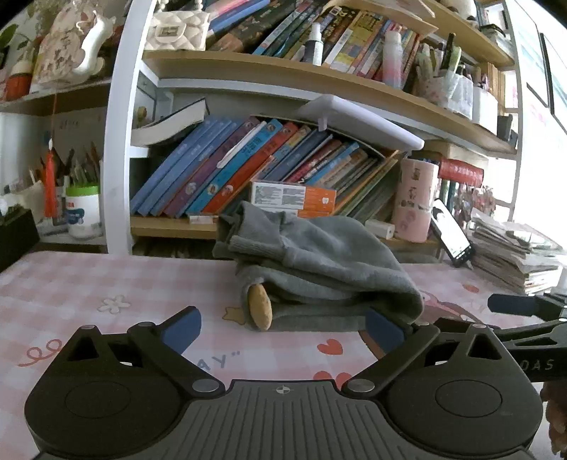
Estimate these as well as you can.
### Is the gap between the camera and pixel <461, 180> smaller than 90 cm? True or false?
True.

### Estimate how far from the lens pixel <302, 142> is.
The depth is 46.5 cm.

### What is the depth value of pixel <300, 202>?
Pixel <300, 202> sits about 43.6 cm away.

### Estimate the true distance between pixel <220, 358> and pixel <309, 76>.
Somewhere around 43.1 cm.

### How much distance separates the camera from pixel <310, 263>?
24.4 cm or so.

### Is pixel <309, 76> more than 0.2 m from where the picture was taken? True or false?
True.

